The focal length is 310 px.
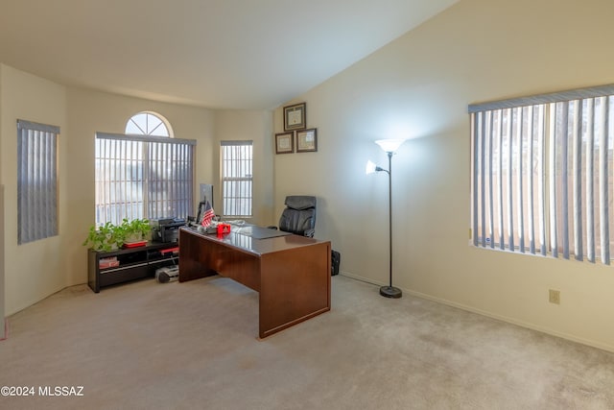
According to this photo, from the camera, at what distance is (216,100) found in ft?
14.2

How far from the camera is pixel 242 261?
2.76 m

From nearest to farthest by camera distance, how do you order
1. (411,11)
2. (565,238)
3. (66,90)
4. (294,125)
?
1. (565,238)
2. (411,11)
3. (66,90)
4. (294,125)

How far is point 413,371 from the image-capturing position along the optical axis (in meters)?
2.02

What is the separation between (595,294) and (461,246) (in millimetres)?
989

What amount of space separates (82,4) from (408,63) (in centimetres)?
290

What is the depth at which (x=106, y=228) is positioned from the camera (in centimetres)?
360

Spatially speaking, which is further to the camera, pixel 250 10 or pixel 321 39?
pixel 321 39

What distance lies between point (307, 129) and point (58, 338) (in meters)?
3.50

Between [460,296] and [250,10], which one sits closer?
[250,10]

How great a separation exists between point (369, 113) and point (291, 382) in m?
2.95

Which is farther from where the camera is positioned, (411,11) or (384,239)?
(384,239)

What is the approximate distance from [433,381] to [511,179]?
1827 mm

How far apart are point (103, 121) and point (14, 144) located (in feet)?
3.31

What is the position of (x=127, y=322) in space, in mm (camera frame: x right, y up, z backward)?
(-1567, -1020, -2705)

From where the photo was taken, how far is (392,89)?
11.4 ft

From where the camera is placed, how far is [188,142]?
4539mm

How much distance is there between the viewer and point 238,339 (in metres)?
2.44

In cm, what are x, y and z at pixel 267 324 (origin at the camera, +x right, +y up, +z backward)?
(-32, -94, -246)

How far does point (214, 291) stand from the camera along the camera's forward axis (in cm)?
350

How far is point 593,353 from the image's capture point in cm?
224

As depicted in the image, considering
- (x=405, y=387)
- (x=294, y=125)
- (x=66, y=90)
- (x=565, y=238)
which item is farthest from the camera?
(x=294, y=125)

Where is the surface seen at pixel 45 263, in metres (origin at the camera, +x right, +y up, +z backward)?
(-2.77, -0.62, -3.29)
